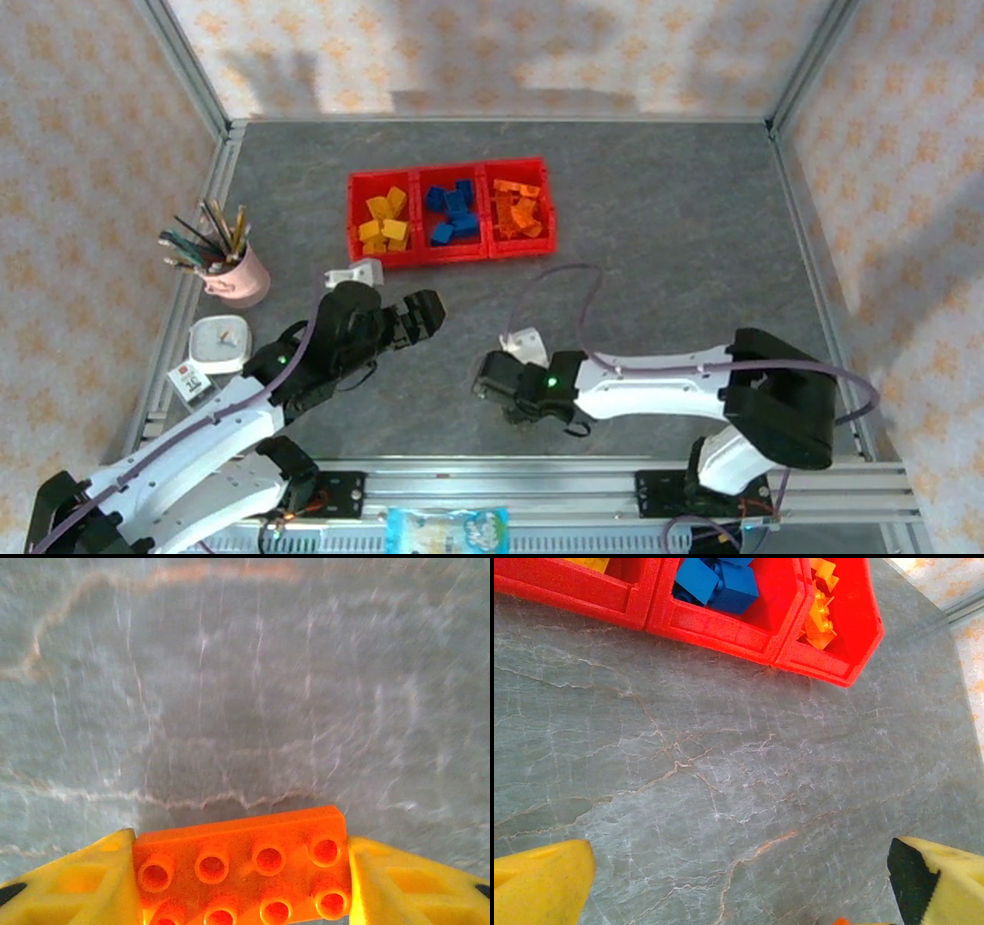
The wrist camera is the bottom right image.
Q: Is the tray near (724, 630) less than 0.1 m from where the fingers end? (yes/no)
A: No.
